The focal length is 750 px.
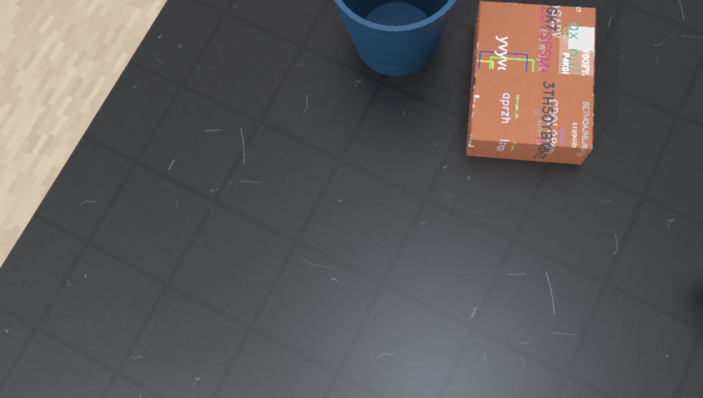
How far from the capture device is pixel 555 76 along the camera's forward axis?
1.367 ft

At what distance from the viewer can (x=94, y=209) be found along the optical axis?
17.47 inches

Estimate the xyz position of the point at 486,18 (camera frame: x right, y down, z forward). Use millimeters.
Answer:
(77, -104, 429)

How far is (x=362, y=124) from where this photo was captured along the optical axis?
0.447m

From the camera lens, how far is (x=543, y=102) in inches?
16.26

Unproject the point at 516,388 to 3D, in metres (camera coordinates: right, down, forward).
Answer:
(0.089, 0.102, 0.402)

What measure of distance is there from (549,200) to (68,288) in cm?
28.2

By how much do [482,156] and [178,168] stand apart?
18.1cm

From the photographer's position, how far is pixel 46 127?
1.369 m

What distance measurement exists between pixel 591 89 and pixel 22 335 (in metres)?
0.350

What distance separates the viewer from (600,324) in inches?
16.06

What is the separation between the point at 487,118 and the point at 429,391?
0.501 feet

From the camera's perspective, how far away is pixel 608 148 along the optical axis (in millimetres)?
434

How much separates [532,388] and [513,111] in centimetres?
15.1

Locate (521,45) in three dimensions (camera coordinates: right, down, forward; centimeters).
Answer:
(9.6, -8.7, 42.3)

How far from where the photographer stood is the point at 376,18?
46.1cm

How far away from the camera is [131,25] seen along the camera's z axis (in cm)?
141.4

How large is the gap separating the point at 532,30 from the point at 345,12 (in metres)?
0.115
